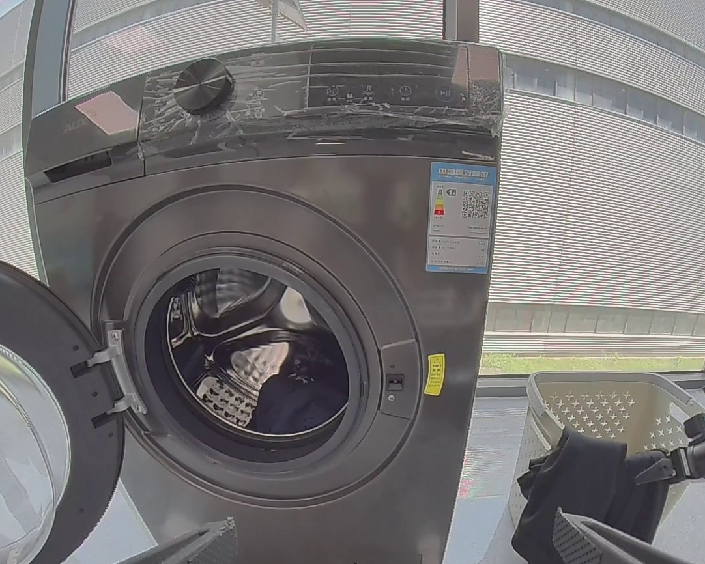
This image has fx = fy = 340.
Input: What distance is the dark cloth at <298, 402> from the camera at? I need it in inches. A rough figure will do. Don't use digits.
Output: twenty-two inches
Input: Which is further off, the spot at <347, 332> or the spot at <511, 371>?
Output: the spot at <511, 371>
Input: What's the z-distance of the spot at <371, 406> from the camera? I need it in inches. A rough figure will do. Don't use digits.
Output: sixteen inches
Input: Which of these two is further from the camera: the spot at <384, 419>, the spot at <568, 360>?
Output: the spot at <568, 360>
Input: I want to know how far the spot at <435, 423> is from the camera. I need it in inches. A rough figure will do. Don't use digits.
Output: fifteen inches
Input: In this image, is the spot at <548, 175> over 74 inches away from the camera? (Y/N)
Output: N
